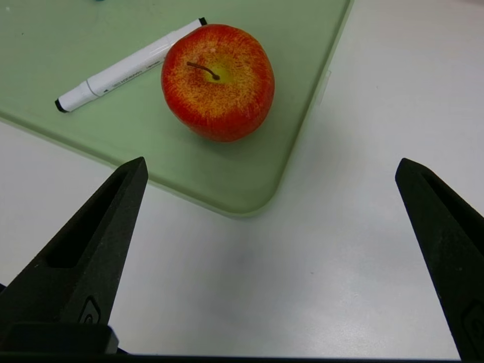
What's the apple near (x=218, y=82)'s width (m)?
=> 0.072 m
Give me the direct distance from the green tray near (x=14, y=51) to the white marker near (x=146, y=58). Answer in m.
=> 0.149 m
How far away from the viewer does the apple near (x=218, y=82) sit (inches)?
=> 8.6 in
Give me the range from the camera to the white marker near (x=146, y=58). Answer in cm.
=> 27.9 cm
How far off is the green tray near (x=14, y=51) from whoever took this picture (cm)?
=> 31.8 cm
